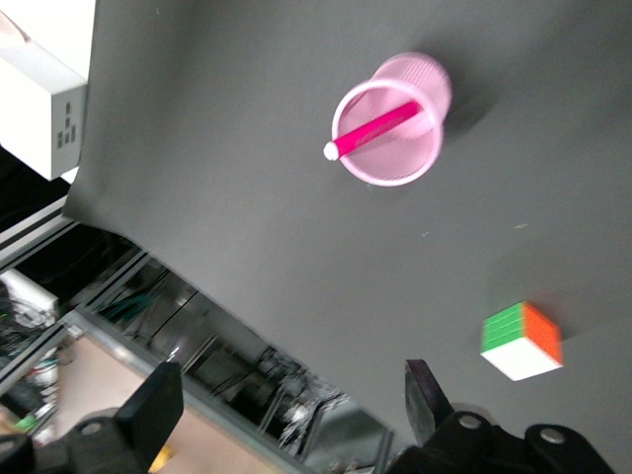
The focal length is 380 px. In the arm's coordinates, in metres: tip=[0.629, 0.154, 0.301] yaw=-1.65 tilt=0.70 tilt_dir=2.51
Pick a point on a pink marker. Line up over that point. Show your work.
Pink marker: pixel (375, 131)
Where the gripper would land: (417, 150)
Gap right in the picture ~ -0.032 m
Gap up in the picture ~ 0.026 m
Picture right, in the arm's axes = (cos(yaw), sin(yaw)) = (cos(-1.65), sin(-1.65)) = (-0.079, -0.997)
Picture up, in the arm's axes = (-sin(yaw), cos(yaw)) = (0.997, -0.079)
Move = gap right * picture right + gap up * picture up = -0.032 * (-0.079, -0.997) + 0.026 * (0.997, -0.079) = (0.028, 0.030) m
New position = tip + move = (0.629, 0.154) + (0.028, 0.030) = (0.657, 0.184) m
Distance to move = sqrt(0.028**2 + 0.030**2) = 0.041 m
Lined up before moving (within 0.02 m)? 0.041 >= 0.02, so no
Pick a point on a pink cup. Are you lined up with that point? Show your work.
Pink cup: pixel (395, 148)
Where the gripper would land: (417, 150)
Gap right in the picture ~ -0.024 m
Gap up in the picture ~ -0.010 m
Picture right, in the arm's axes = (cos(yaw), sin(yaw)) = (cos(-1.65), sin(-1.65)) = (-0.079, -0.997)
Picture up, in the arm's axes = (-sin(yaw), cos(yaw)) = (0.997, -0.079)
Move = gap right * picture right + gap up * picture up = -0.024 * (-0.079, -0.997) + (-0.010) * (0.997, -0.079) = (-0.008, 0.025) m
New position = tip + move = (0.629, 0.154) + (-0.008, 0.025) = (0.621, 0.179) m
Distance to move = sqrt((-0.008)**2 + 0.025**2) = 0.026 m
Lined up (within 0.02 m)? 0.026 >= 0.02, so no
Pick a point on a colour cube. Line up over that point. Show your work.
Colour cube: pixel (522, 341)
Where the gripper would land: (417, 150)
Gap right in the picture ~ 0.149 m
Gap up in the picture ~ -0.213 m
Picture right, in the arm's axes = (cos(yaw), sin(yaw)) = (cos(-1.65), sin(-1.65)) = (-0.079, -0.997)
Picture up, in the arm's axes = (-sin(yaw), cos(yaw)) = (0.997, -0.079)
Move = gap right * picture right + gap up * picture up = 0.149 * (-0.079, -0.997) + (-0.213) * (0.997, -0.079) = (-0.224, -0.132) m
New position = tip + move = (0.629, 0.154) + (-0.224, -0.132) = (0.405, 0.022) m
Distance to move = sqrt((-0.224)**2 + (-0.132)**2) = 0.260 m
Lined up before moving (within 0.02 m)? 0.260 >= 0.02, so no
